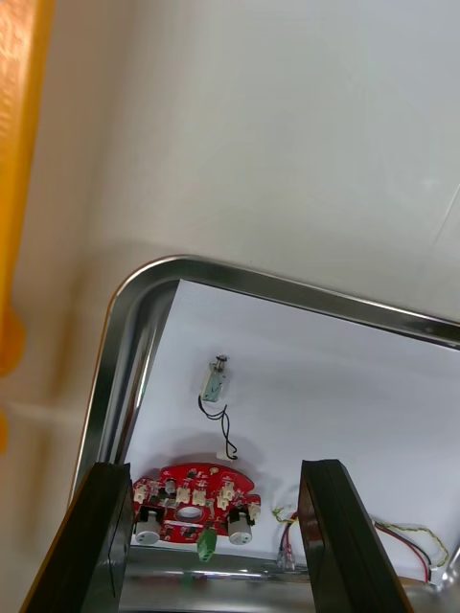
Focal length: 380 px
Input: How long is it, the green connector located at x=206, y=543? Answer in millimeters. A rough figure will do. Leave out the unit.
Output: 23
